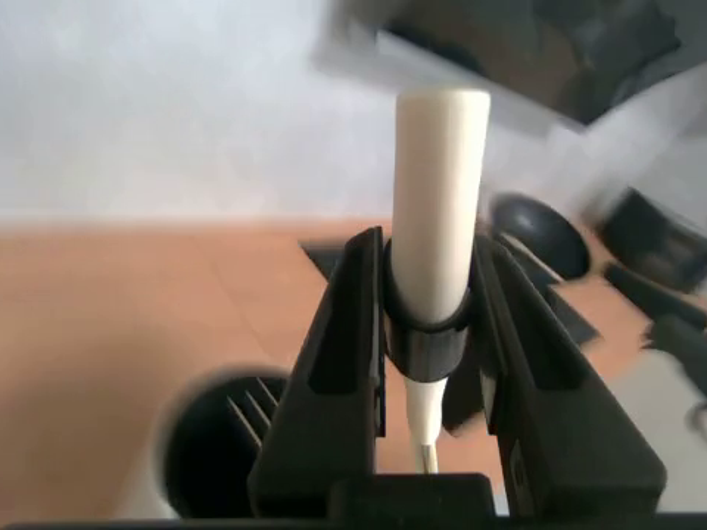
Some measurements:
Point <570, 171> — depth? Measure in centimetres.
~146.9 centimetres.
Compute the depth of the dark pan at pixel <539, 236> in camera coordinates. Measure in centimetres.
~120.8 centimetres.
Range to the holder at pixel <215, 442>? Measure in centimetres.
~30.4 centimetres.
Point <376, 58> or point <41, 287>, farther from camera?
Point <376, 58>.
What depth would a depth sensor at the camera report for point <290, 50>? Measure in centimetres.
~68.5 centimetres.
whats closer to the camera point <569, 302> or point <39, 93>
Point <39, 93>.
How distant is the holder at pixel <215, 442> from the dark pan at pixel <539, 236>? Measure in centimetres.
~108.4 centimetres.
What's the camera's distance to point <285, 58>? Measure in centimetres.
~68.7 centimetres.
